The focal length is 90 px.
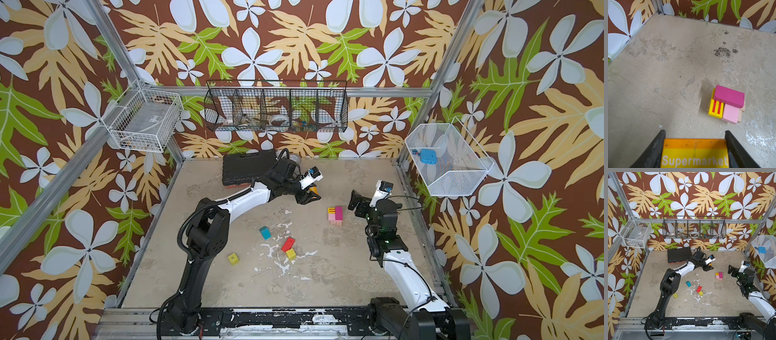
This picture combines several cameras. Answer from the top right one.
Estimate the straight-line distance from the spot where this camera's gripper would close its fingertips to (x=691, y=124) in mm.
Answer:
122

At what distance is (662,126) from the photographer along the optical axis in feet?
0.69

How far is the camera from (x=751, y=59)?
11.76 inches

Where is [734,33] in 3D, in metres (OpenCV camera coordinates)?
(0.168, -0.188, 0.363)

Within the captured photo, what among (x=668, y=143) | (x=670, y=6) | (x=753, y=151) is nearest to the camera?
(x=668, y=143)

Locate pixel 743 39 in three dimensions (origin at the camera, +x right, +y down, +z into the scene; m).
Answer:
(0.194, -0.157, 0.345)

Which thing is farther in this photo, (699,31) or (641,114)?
(699,31)

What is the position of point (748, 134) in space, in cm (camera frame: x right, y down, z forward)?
(12.2, 10.0, 19.9)

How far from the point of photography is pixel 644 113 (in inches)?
8.90

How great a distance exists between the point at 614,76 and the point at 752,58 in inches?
16.90

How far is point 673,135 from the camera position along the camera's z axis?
20.2 cm

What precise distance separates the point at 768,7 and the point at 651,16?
0.49 metres

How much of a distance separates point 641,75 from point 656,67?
0.155 feet

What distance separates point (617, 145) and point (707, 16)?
55.5cm

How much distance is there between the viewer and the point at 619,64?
30.0cm

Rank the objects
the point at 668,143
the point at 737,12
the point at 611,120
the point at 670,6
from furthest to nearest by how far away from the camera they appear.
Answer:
the point at 670,6 > the point at 737,12 > the point at 611,120 > the point at 668,143

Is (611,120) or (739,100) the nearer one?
(739,100)

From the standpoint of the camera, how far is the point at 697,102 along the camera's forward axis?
23.6 cm

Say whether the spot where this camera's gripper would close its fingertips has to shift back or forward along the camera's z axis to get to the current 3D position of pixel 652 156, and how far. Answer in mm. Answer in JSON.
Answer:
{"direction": "back", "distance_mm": 27}

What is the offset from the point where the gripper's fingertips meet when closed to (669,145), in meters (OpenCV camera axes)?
(-0.023, 0.001, -0.010)

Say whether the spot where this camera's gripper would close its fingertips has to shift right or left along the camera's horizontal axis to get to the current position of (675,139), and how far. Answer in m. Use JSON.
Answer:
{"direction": "left", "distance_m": 0.017}

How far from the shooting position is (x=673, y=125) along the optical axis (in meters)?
0.21

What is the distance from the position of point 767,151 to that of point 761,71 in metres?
0.19

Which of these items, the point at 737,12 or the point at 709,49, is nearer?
the point at 709,49

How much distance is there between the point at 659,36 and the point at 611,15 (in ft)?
0.48

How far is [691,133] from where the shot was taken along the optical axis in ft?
0.67

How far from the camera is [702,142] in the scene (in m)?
0.09
